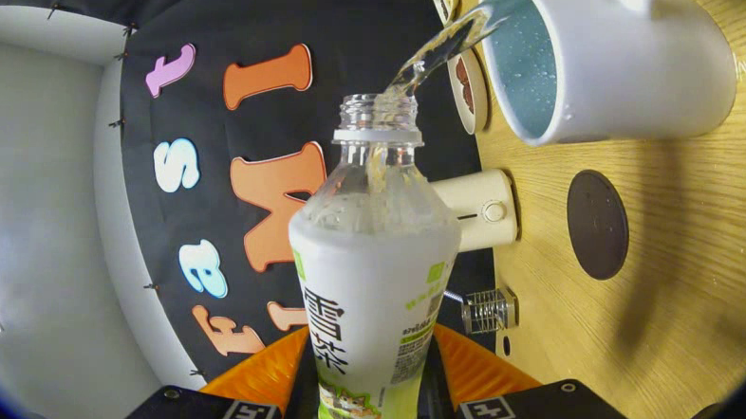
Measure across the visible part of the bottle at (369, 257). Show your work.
Physical size ≈ 5.0 cm
Edge pixels: (297, 269), (459, 243)
Size in pixels = √((459 − 297)² + (269 − 243)²) = 164 px
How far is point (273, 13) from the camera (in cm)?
73.5
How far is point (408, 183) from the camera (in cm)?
9.3
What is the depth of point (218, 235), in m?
0.850
